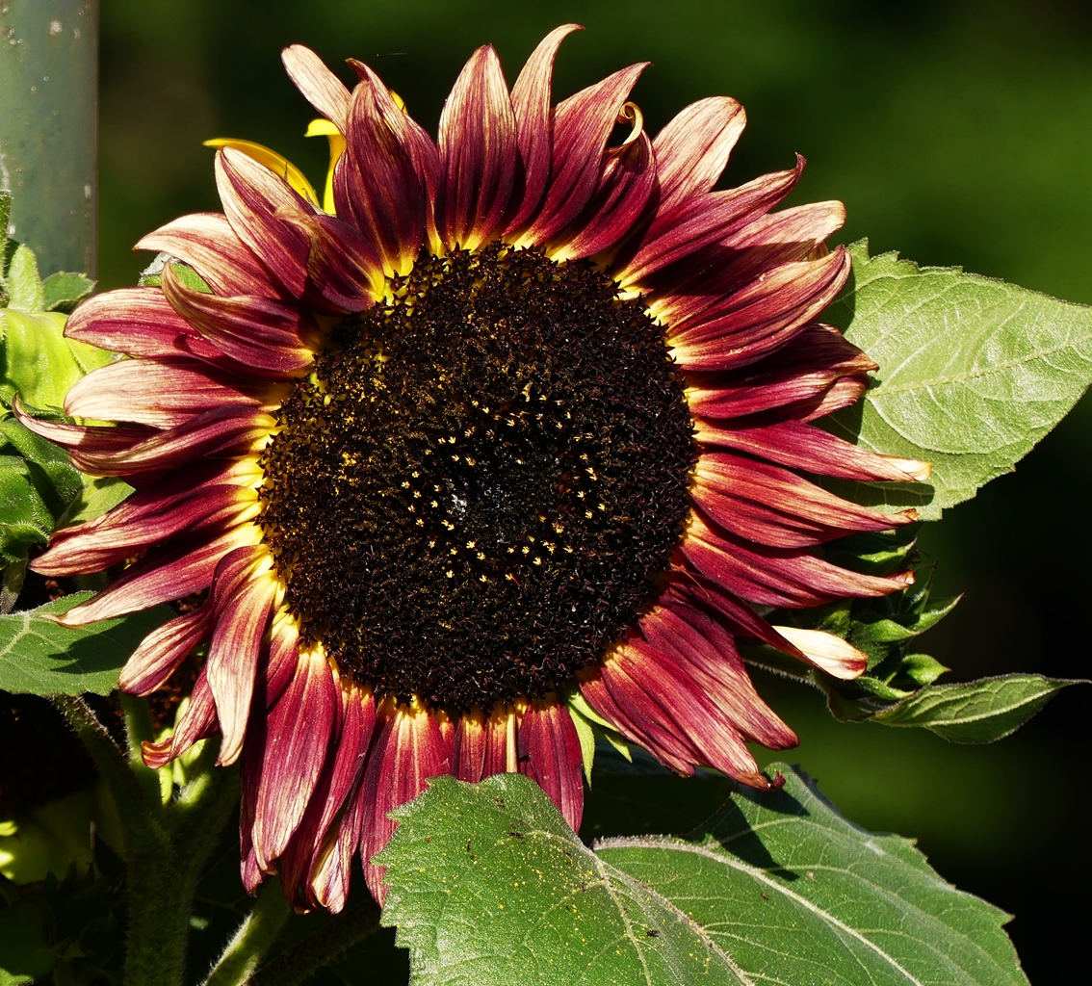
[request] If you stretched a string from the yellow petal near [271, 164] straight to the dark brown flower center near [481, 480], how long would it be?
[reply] 7.0 cm
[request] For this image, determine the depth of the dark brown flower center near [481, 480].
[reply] 40.0 cm
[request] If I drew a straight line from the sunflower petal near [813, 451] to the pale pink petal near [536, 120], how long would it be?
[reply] 8.0 cm
